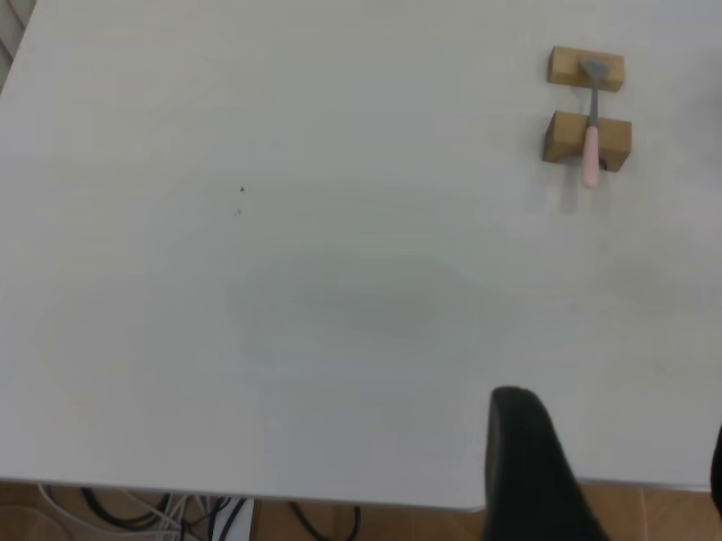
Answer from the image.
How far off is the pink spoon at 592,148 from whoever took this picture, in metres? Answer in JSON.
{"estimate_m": 0.529}
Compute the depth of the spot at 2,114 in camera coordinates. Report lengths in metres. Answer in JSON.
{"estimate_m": 0.571}
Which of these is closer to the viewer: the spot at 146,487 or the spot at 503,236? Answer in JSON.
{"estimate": "spot at 146,487"}
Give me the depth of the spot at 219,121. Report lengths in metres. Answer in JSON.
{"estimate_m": 0.573}
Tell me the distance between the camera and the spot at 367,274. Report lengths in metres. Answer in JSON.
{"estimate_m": 0.512}
